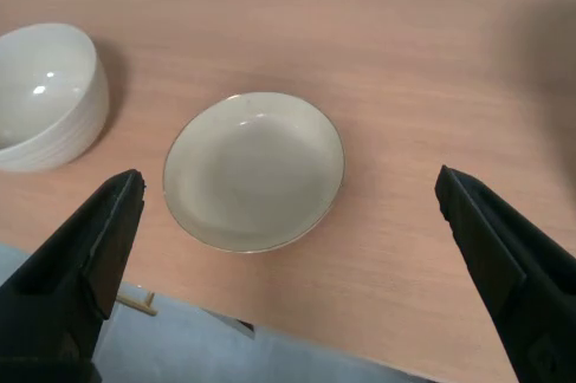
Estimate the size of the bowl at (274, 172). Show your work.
Real size ≈ 14.8 cm
Edge pixels: (164, 172), (343, 172)
Size in pixels = 343 − 164 = 179 px
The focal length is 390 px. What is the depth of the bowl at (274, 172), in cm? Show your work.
Distance from the camera = focal length × real size / size in pixels = 390 × 14.8 / 179 = 32.2 cm
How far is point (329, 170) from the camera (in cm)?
31.6
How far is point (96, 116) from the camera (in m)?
0.333
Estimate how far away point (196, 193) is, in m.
0.322
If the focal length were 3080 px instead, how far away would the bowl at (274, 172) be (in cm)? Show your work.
Distance from the camera = focal length × real size / size in pixels = 3080 × 14.8 / 179 = 254.7 cm
